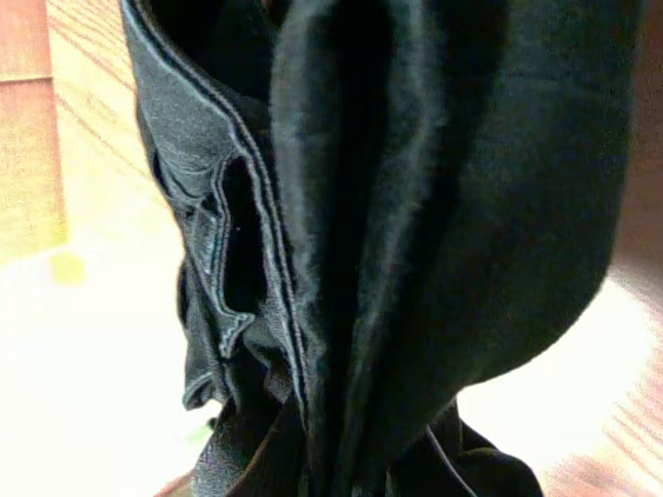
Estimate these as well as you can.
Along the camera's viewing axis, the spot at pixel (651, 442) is 194 mm out.
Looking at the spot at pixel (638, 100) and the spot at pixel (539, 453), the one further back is the spot at pixel (539, 453).
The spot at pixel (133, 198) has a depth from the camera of 394 mm.
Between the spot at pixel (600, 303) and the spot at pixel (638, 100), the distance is 81 mm.
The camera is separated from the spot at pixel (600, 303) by 185 mm.
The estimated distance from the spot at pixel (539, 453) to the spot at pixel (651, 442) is 55 mm.
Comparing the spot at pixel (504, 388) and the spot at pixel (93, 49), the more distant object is the spot at pixel (93, 49).
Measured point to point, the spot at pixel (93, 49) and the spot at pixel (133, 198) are 120 mm apart.
